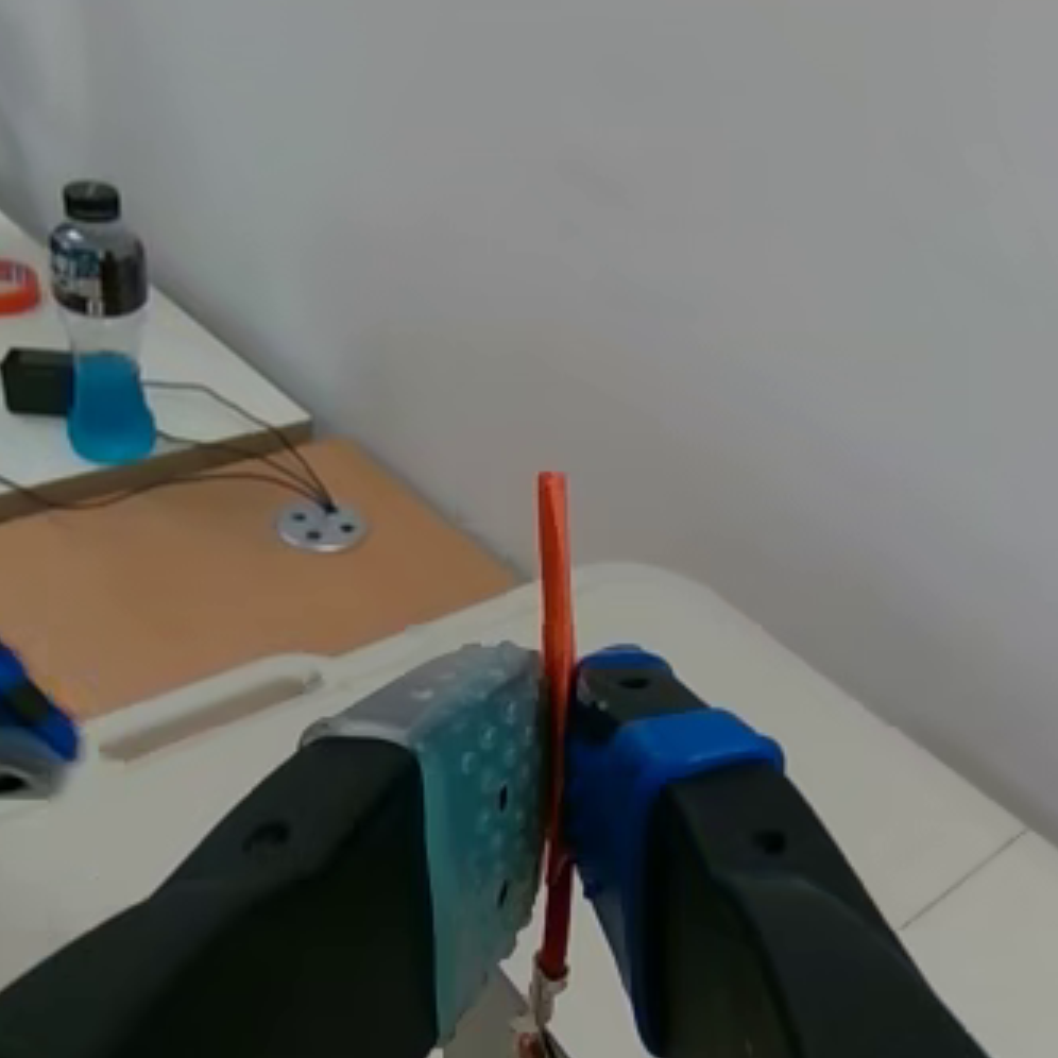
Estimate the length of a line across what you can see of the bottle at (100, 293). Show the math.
Physical size ≈ 22.7 cm
Opposite edges: (96, 182), (108, 462)
Size in pixels = √((108 − 96)² + (462 − 182)²) = 280 px
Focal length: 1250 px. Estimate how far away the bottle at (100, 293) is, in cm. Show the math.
Distance from the camera = focal length × physical size / size in pixels = 1250 × 22.7 / 280 = 101.3 cm
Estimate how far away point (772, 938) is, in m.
0.08
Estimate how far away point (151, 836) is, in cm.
49.7
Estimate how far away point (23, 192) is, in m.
1.44
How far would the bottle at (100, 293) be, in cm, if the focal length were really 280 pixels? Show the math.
Distance from the camera = focal length × physical size / size in pixels = 280 × 22.7 / 280 = 22.7 cm
